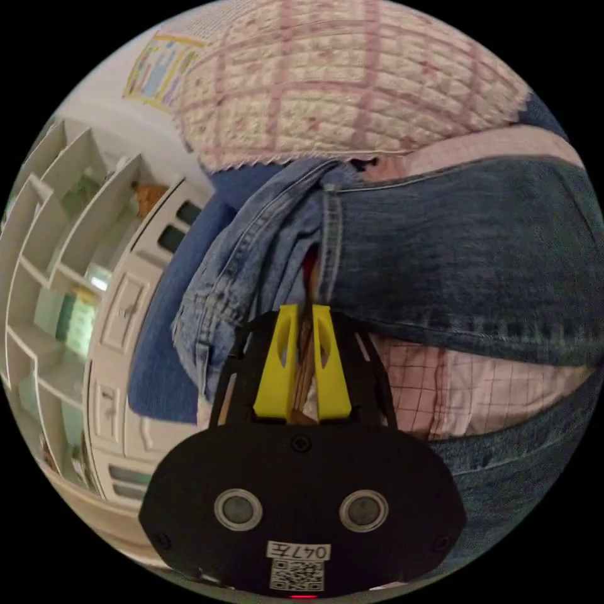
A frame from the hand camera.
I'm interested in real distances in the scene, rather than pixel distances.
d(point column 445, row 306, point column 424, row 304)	2.2 cm.
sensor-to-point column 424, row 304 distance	15.3 cm.
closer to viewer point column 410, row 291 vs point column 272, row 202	Point column 410, row 291.
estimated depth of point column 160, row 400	37.7 cm.
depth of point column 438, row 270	14.9 cm.
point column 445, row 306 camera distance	13.7 cm.
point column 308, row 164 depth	24.6 cm.
